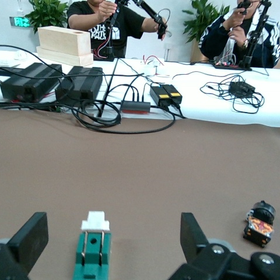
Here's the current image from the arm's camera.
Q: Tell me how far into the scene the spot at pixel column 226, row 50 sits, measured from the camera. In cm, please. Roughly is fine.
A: I'd say 141 cm.
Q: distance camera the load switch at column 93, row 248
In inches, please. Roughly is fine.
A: It's roughly 11 in from the lens.
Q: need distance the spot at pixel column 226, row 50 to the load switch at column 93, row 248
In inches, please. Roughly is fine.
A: Roughly 57 in.
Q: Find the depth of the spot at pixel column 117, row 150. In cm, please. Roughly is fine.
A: The depth is 53 cm.
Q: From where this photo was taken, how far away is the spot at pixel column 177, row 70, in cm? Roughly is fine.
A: 111 cm.
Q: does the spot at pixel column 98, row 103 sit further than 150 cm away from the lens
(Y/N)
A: N.
